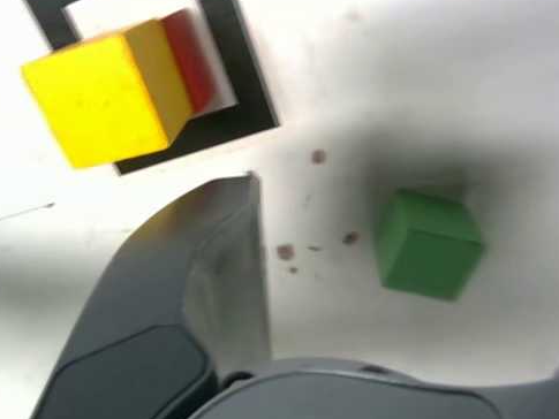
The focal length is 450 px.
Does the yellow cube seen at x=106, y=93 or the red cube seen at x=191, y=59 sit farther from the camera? the red cube
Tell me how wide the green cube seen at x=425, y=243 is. 2.2 inches
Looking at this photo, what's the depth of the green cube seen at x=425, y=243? 8.6 inches
